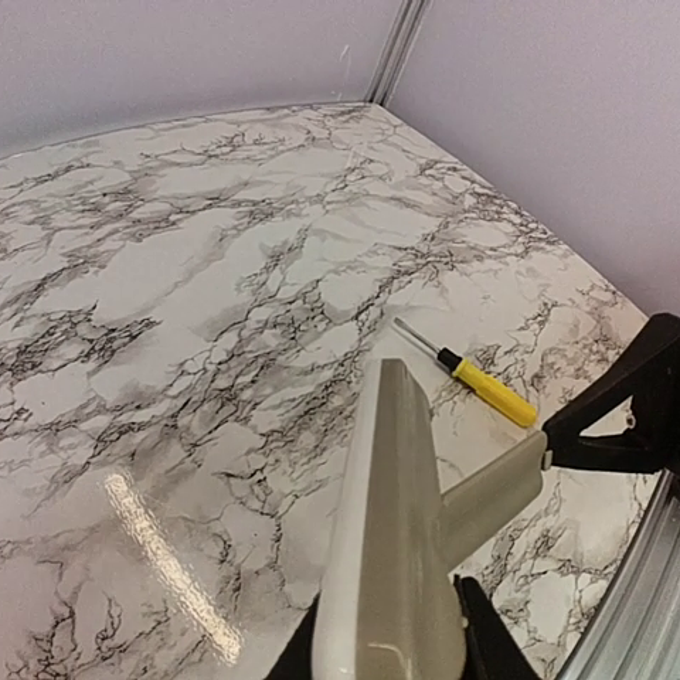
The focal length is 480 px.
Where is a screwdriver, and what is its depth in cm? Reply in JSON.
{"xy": [490, 390], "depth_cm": 39.5}
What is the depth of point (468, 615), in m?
0.075
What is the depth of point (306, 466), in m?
0.308
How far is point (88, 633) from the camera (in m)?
0.189
